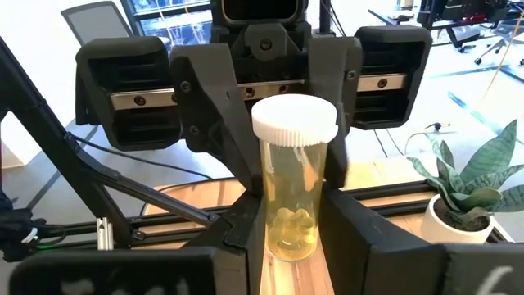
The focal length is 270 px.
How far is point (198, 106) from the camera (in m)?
0.14
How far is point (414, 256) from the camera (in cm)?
4.5
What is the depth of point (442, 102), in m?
2.48
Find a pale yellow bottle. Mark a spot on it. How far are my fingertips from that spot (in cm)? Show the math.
Where the fingertips would meet: at (292, 193), depth ≈ 10.9 cm
Pale yellow bottle: at (295, 128), depth ≈ 7.7 cm
Ahead = object depth − fingertip depth = 7.7 − 10.9 = -3.2 cm
Right of the fingertips ≈ -0.2 cm
Down from the fingertips ≈ -2.4 cm
Straight-line distance = √(ahead² + right² + down²) = √((-3.2)² + (-0.2)² + (-2.4)²) = 4.0 cm
